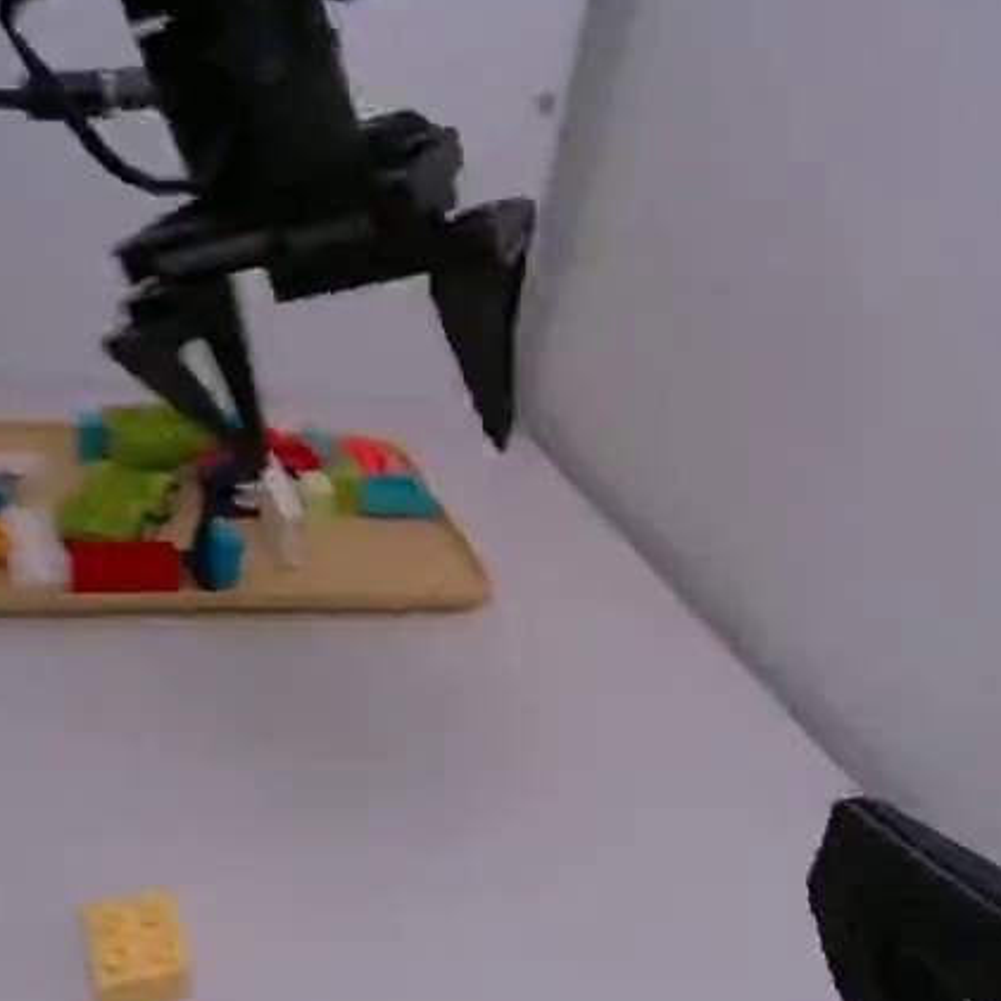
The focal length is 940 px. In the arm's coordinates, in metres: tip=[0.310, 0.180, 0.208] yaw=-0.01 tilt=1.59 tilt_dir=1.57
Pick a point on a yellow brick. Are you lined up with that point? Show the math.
Yellow brick: pixel (136, 954)
Spot straight below the gripper: below the image
Offset right in the image ≈ -0.052 m
Offset up in the image ≈ 0.169 m
Image right, in the arm's axes = (cos(yaw), sin(yaw)) = (cos(-0.01), sin(-0.01)) = (1.000, -0.010)
Image up, in the arm's axes = (-sin(yaw), cos(yaw)) = (0.010, 1.000)
Move = offset right × image right + offset up × image up = -0.052 × (1.000, -0.010) + 0.169 × (0.010, 1.000) = (-0.050, 0.170) m
Target = tip + move = (0.310, 0.180) + (-0.050, 0.170) = (0.260, 0.350) m
Distance to move = √((-0.050)² + 0.170²) = 0.177 m
Lined up (within 0.02 m)? 0.177 ≥ 0.02, so no
